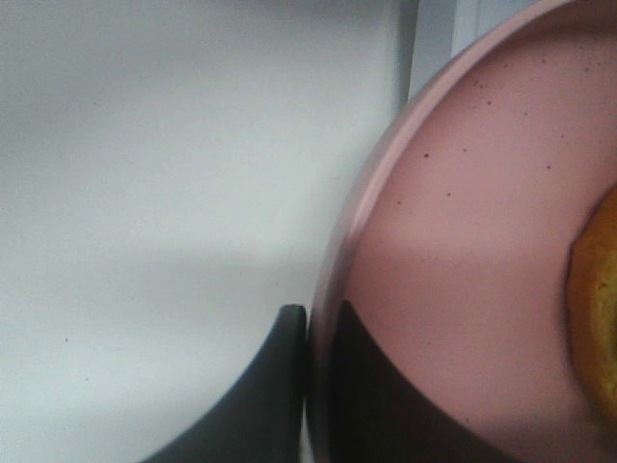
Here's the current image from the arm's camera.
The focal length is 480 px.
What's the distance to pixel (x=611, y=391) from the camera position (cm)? The camera is 14.0 centimeters from pixel (x=611, y=391).
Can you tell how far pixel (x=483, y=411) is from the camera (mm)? Its depth is about 142 millimeters.
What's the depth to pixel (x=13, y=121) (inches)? Roughly 6.6 inches.
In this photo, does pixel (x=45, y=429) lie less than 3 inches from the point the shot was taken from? no
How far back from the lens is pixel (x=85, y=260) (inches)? It's about 6.9 inches away.
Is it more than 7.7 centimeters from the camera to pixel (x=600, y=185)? yes
